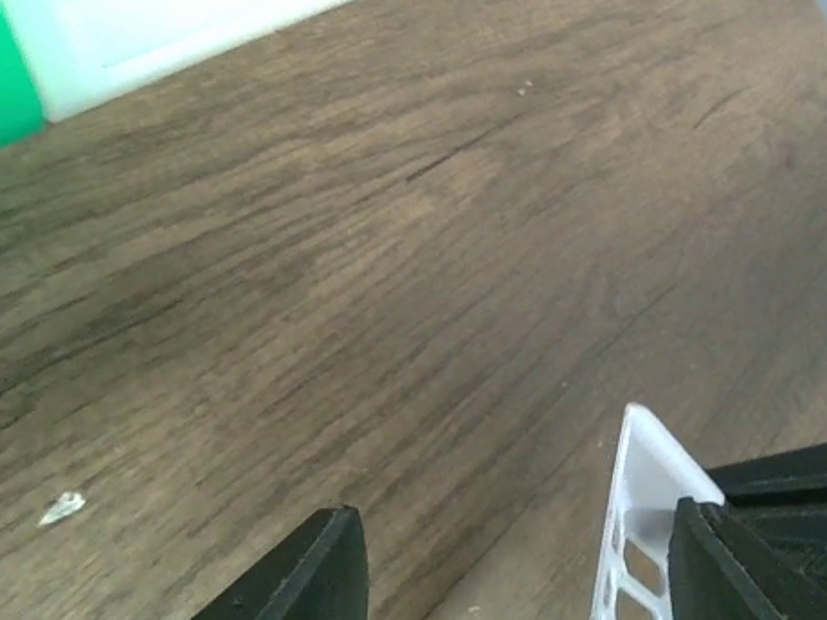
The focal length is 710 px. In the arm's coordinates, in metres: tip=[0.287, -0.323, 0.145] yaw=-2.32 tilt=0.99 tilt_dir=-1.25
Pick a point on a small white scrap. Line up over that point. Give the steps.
Small white scrap: pixel (69, 501)
Where the gripper would land: (240, 565)
Gap right in the picture ≈ -0.045 m
Gap up in the picture ≈ 0.014 m
Picture right, in the arm's axes = (cos(yaw), sin(yaw)) = (cos(-2.32), sin(-2.32)) = (-0.681, -0.732)
Picture up, in the arm's axes = (-sin(yaw), cos(yaw)) = (0.732, -0.681)
Move = gap right × picture right + gap up × picture up = -0.045 × (-0.681, -0.732) + 0.014 × (0.732, -0.681) = (0.041, 0.023) m
Goal = tip + move = (0.287, -0.323) + (0.041, 0.023) = (0.328, -0.300) m
Length of the move = √(0.041² + 0.023²) = 0.047 m
Lined up already (within 0.02 m)? 0.047 ≥ 0.02, so no
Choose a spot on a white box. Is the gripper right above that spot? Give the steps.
White box: pixel (109, 6)
Where the gripper would land: (240, 565)
Gap right in the picture ≈ -0.063 m
Gap up in the picture ≈ 0.130 m
Picture right, in the arm's axes = (cos(yaw), sin(yaw)) = (cos(-2.32), sin(-2.32)) = (-0.681, -0.732)
Picture up, in the arm's axes = (-sin(yaw), cos(yaw)) = (0.732, -0.681)
Move = gap right × picture right + gap up × picture up = -0.063 × (-0.681, -0.732) + 0.130 × (0.732, -0.681) = (0.138, -0.042) m
Goal = tip + move = (0.287, -0.323) + (0.138, -0.042) = (0.425, -0.365) m
Length of the move = √(0.138² + (-0.042)²) = 0.144 m
Lined up (within 0.02 m)? 0.144 ≥ 0.02, so no
